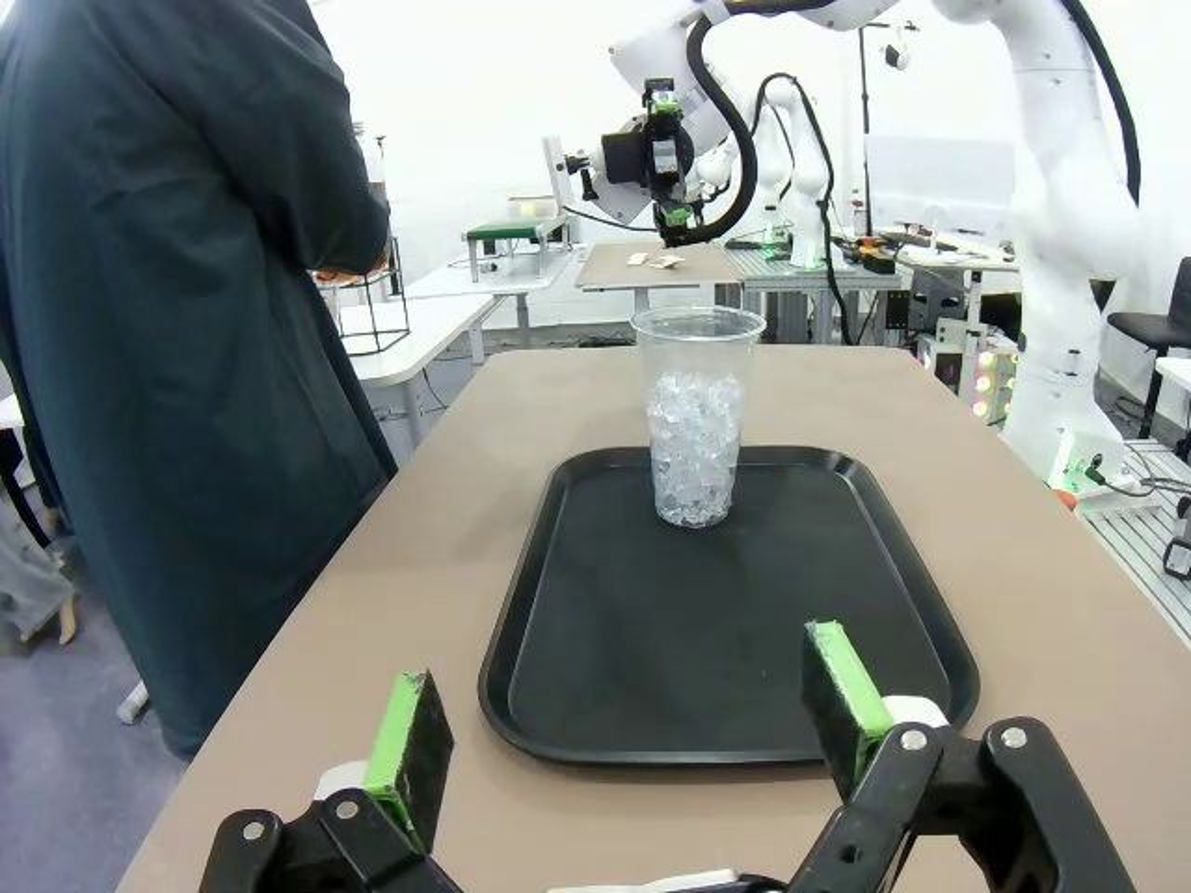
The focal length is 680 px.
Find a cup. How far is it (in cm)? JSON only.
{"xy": [696, 348], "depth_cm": 41.7}
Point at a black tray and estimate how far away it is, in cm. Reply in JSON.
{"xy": [646, 646], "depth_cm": 37.7}
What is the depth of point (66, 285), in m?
0.342
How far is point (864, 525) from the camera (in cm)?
47.4
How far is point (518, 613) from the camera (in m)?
0.399
